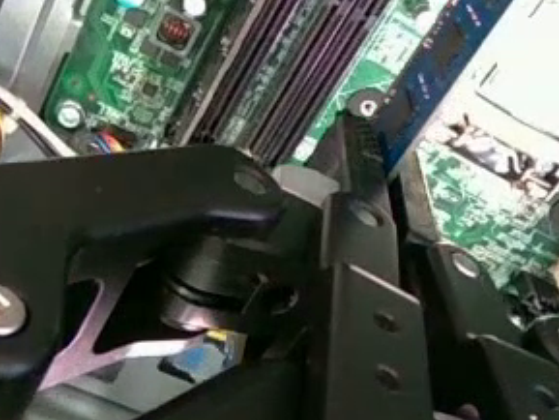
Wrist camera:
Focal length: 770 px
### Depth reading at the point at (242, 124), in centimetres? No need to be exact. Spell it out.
Twenty-two centimetres

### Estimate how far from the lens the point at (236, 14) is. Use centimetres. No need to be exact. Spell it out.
Twenty centimetres

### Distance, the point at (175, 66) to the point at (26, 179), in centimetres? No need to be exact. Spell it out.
Twelve centimetres

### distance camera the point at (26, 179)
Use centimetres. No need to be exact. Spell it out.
Nine centimetres

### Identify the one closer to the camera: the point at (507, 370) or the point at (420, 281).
The point at (507, 370)

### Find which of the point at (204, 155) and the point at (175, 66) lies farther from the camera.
The point at (175, 66)

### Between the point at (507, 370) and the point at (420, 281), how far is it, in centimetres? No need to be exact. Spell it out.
Three centimetres

